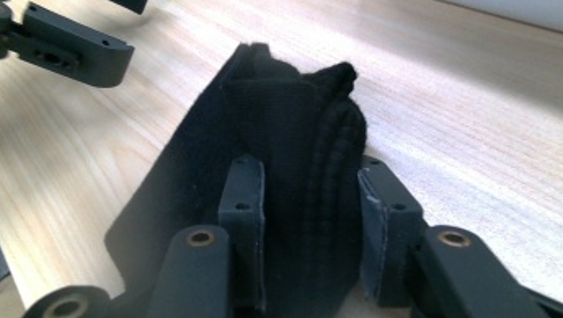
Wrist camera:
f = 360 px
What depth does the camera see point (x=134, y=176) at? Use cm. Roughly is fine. 16 centimetres
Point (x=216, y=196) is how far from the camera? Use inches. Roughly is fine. 4 inches
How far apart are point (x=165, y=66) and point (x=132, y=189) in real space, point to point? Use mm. 70 millimetres
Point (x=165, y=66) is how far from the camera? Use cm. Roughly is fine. 19 centimetres
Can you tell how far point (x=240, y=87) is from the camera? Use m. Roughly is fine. 0.10 metres
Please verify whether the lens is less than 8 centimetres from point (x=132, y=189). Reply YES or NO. NO
